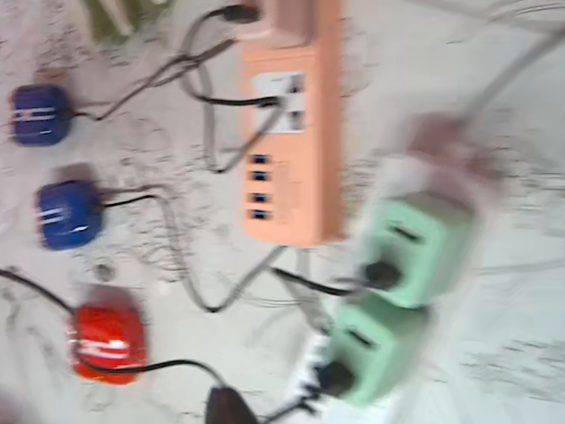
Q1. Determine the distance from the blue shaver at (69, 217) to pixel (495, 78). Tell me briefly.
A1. Best guess: 307 mm.

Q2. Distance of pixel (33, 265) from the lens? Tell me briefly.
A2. Roughly 519 mm from the viewpoint.

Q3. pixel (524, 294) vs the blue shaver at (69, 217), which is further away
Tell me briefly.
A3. The blue shaver at (69, 217) lies farther out.

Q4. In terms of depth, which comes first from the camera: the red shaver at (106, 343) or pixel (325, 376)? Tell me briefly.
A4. That's pixel (325, 376).

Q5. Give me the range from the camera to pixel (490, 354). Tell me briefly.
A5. Depth: 338 mm.

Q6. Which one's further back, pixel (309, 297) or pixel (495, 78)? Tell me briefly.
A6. I'd go with pixel (309, 297).

